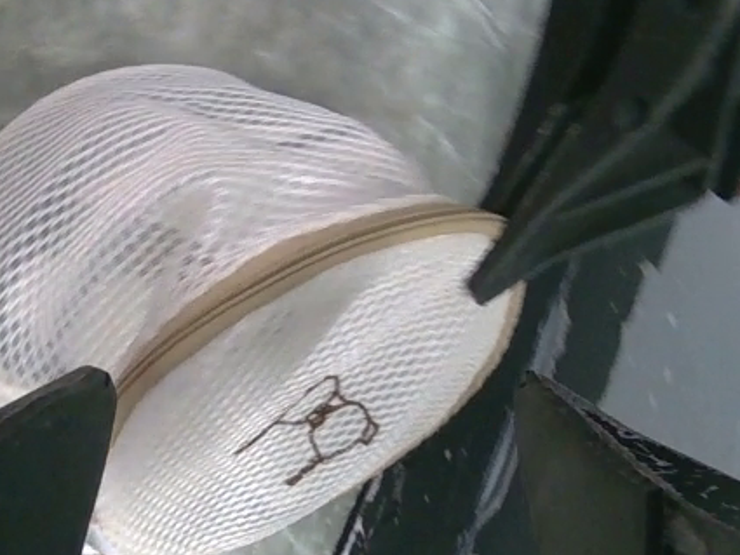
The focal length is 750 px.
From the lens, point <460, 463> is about 382 mm away.
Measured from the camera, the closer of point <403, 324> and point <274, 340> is point <274, 340>.
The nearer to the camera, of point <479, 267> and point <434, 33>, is point <479, 267>.
